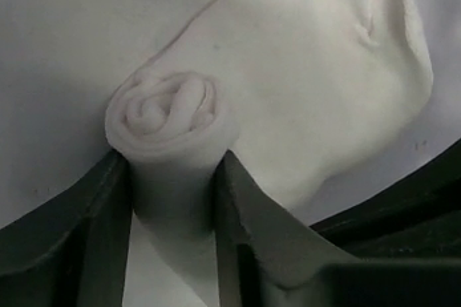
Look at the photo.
**Question:** If the white sock at (330, 60) were moved halfway toward the tight roll at (170, 117), would it then be right of the tight roll at (170, 117) in the camera's view?
**Answer:** yes

**Question:** From which side of the photo should a sideways-moving cover start so that the tight roll at (170, 117) stays visible longer than the white sock at (330, 60), right or left?
**Answer:** right

**Question:** Scanning upward from the bottom edge of the image, which of the tight roll at (170, 117) or the white sock at (330, 60) do you hit last?
**Answer:** the white sock

